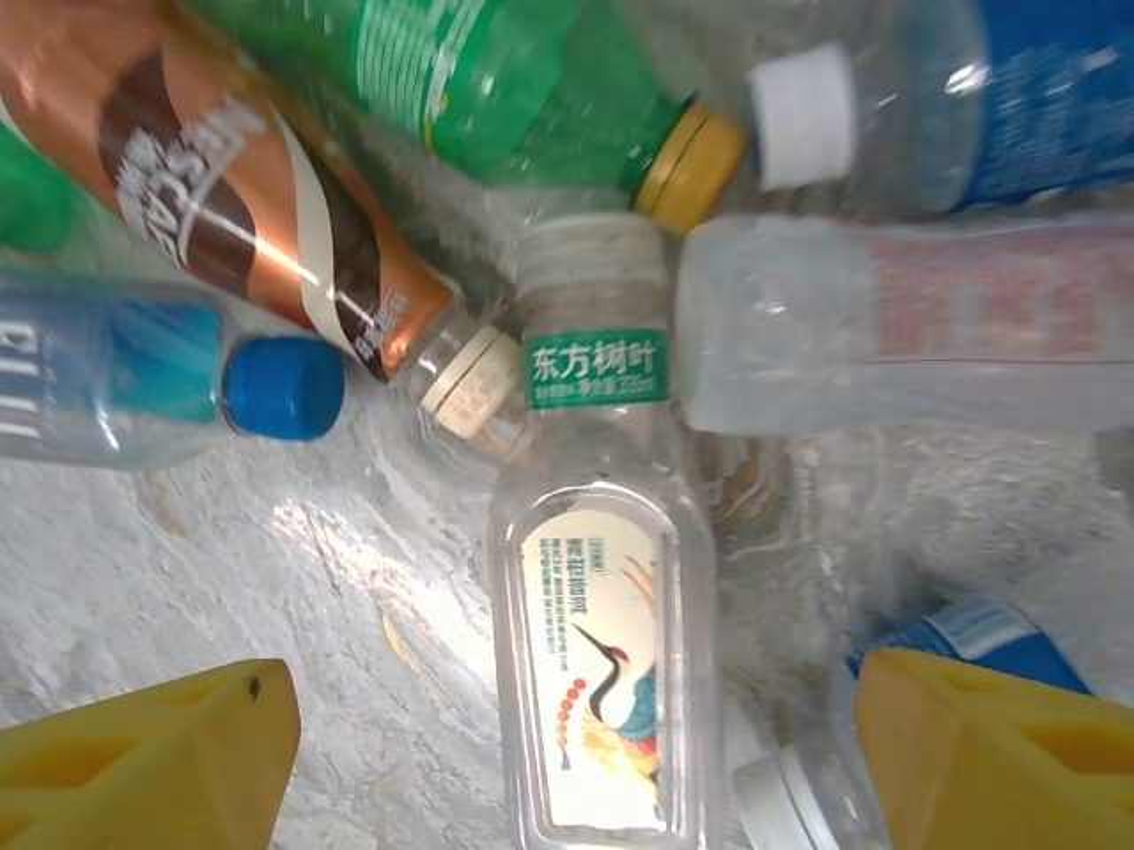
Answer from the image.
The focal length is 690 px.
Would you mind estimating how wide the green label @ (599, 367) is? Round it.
Approx. 2 centimeters
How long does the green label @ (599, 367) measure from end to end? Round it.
Approx. 4 centimeters
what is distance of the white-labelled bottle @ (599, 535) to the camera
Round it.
Approx. 16 centimeters
